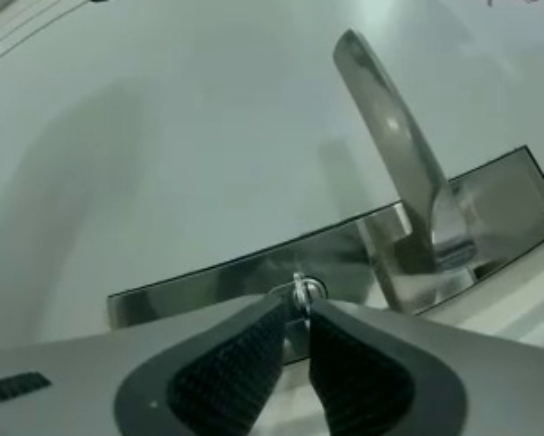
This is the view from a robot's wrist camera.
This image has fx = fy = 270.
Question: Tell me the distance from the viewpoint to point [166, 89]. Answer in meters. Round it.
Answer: 0.23 meters

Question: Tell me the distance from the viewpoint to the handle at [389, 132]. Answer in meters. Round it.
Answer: 0.12 meters

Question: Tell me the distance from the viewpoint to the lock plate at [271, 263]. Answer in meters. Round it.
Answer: 0.17 meters

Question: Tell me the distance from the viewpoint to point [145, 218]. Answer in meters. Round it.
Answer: 0.20 meters

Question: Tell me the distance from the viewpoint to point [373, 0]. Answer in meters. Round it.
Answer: 0.22 meters

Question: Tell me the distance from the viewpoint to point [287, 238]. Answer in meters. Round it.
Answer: 0.18 meters

